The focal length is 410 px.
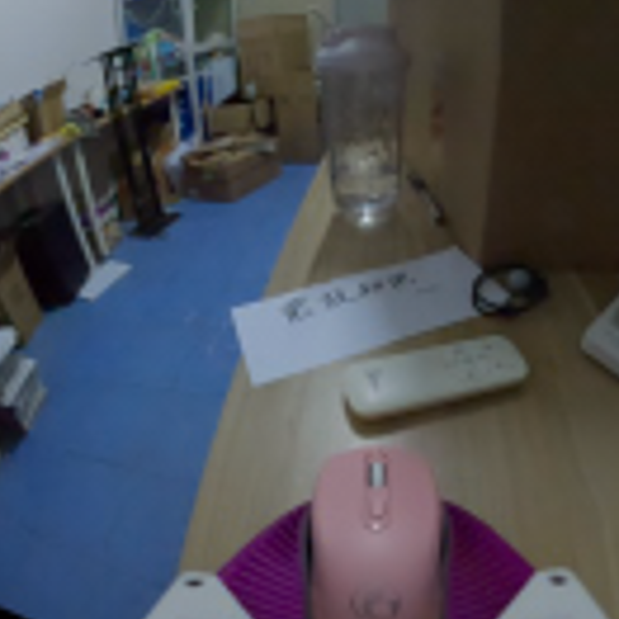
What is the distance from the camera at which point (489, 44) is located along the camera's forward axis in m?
0.244

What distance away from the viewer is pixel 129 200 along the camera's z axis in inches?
95.56

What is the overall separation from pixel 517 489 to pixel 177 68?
3313mm

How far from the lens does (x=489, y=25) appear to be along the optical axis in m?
0.235

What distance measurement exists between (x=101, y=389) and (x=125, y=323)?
0.367 m

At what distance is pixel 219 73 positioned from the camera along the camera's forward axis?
2861 mm

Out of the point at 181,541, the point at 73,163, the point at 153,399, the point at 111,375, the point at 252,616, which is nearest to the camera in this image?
the point at 252,616

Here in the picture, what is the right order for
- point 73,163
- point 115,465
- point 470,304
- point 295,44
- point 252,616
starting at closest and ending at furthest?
point 252,616, point 470,304, point 115,465, point 73,163, point 295,44

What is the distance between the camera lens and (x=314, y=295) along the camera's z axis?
0.348 metres

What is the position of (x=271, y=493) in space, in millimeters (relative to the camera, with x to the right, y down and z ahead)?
(-23, 100, 211)

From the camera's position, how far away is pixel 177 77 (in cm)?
259.9

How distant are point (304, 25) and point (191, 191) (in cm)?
164.9

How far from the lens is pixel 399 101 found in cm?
36.1

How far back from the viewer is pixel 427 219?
44.6 cm

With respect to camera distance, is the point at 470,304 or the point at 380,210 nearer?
the point at 470,304

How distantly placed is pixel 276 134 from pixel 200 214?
95.5 cm

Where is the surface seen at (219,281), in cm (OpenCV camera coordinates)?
(-39.2, -12.8, 176.9)

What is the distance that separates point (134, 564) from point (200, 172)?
2.211 m

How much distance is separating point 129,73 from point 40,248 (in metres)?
1.094

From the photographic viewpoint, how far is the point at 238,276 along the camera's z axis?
5.831ft

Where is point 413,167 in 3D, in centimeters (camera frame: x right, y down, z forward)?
(14.2, -20.6, 55.5)

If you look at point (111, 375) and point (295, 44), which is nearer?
point (111, 375)

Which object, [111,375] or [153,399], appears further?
[111,375]
